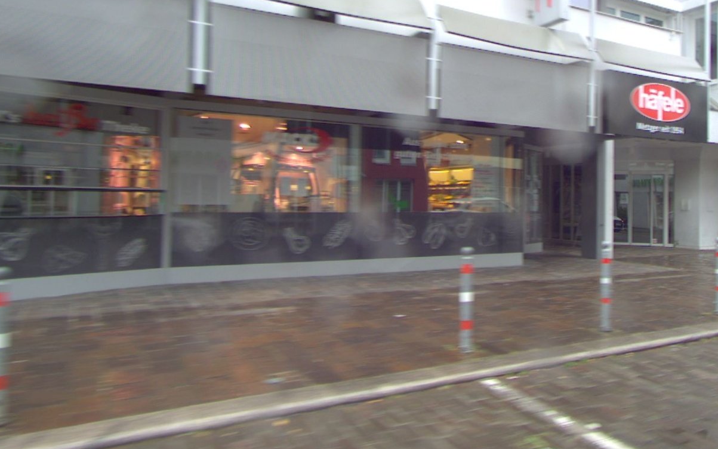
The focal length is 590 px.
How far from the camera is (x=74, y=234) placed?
8.18 meters

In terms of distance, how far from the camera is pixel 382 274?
9771mm

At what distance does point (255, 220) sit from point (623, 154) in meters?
12.5

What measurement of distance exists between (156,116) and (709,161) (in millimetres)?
15022

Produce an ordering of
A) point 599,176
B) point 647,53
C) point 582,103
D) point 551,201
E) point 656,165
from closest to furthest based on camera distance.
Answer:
point 582,103 → point 647,53 → point 599,176 → point 656,165 → point 551,201

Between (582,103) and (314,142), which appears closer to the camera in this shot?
(582,103)

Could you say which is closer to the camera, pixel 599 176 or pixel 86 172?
pixel 86 172

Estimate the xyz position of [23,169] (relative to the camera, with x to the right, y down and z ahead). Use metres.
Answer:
(-4.96, -0.80, 9.42)

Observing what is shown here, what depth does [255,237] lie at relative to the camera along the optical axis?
9.44 metres

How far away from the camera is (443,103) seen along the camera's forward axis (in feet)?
25.9

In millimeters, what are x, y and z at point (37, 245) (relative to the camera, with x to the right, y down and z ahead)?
(-3942, 238, 7855)

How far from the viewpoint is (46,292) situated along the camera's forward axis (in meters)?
7.82

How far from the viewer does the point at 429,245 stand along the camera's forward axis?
10728 mm

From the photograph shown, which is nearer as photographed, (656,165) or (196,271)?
(196,271)

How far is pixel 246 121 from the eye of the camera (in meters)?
13.1

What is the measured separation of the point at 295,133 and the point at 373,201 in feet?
5.97

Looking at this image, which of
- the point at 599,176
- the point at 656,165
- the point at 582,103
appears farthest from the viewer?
the point at 656,165

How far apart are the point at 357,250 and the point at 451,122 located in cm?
291

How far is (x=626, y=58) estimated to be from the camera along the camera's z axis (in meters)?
9.21

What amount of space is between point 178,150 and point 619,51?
7.19 metres

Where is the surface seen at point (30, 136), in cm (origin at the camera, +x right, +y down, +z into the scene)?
(-495, -131, 957)

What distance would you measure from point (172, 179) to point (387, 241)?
141 inches

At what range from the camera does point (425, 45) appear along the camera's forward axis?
7.84 m
